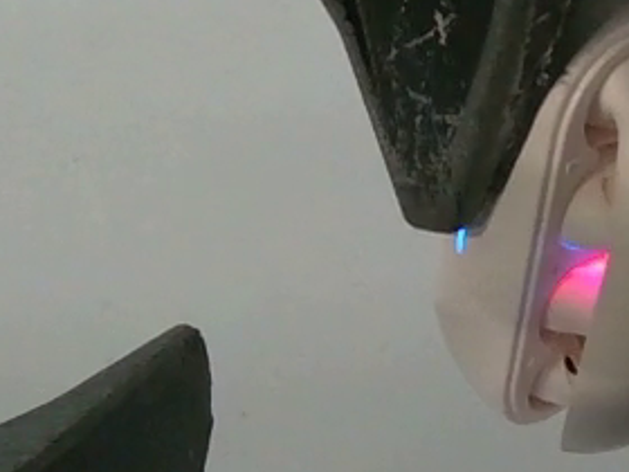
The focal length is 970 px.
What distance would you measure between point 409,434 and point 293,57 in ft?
0.508

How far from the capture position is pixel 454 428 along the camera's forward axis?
0.376m

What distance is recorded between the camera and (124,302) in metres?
0.369

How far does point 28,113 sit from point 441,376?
0.184 meters

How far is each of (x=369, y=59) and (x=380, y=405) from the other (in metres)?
0.265

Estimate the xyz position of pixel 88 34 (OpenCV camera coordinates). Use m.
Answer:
(-0.083, -0.076, 0.379)

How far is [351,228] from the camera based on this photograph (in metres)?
0.381

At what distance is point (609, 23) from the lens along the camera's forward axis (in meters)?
0.108

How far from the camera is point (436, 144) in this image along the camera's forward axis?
0.120 meters

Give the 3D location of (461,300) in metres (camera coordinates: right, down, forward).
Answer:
(0.021, 0.009, 0.132)

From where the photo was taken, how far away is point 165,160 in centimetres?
37.6

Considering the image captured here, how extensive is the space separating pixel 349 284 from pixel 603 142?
270 mm

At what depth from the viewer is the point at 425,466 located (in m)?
0.373

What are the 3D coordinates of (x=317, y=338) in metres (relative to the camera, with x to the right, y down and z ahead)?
(0.003, 0.039, 0.374)

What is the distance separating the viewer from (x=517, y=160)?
11.4 cm

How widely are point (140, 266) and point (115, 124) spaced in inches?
2.13

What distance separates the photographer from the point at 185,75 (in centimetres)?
38.1

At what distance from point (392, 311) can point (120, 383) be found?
0.869 feet
